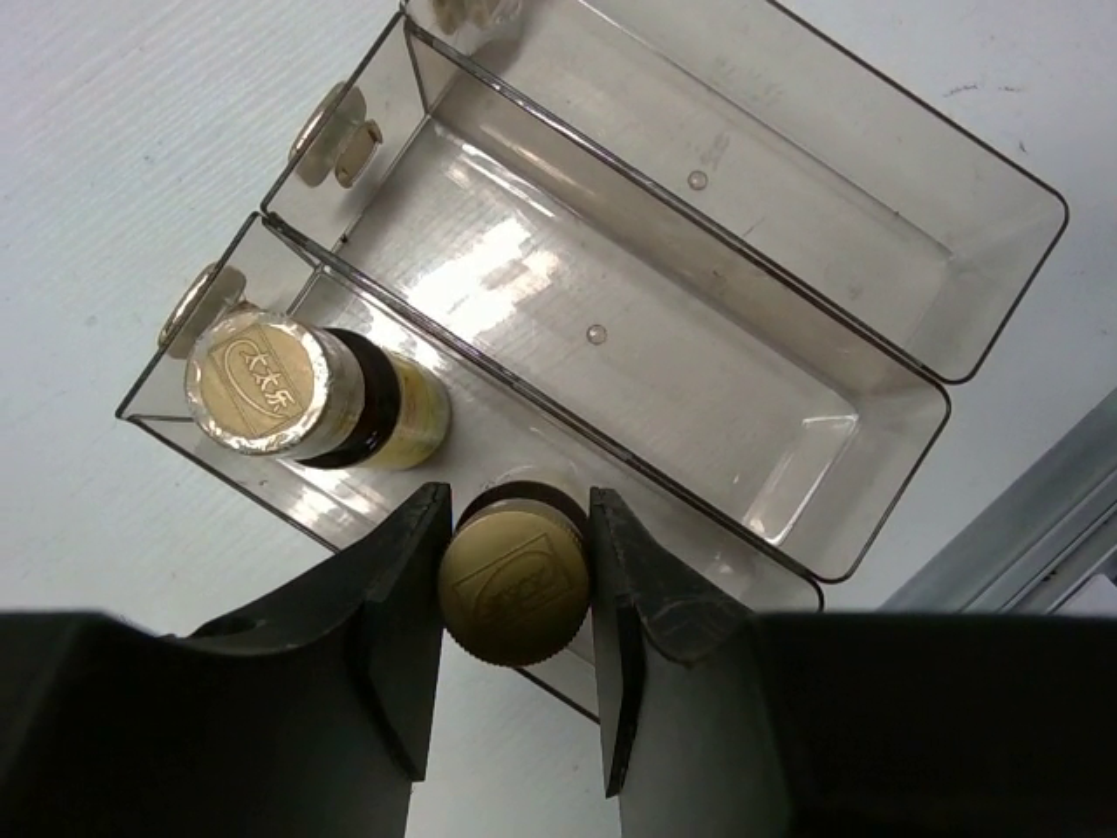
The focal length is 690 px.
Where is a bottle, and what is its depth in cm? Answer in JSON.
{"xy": [513, 571], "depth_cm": 11.8}
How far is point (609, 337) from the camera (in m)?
0.286
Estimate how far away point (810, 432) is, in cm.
28.8
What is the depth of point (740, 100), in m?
0.291
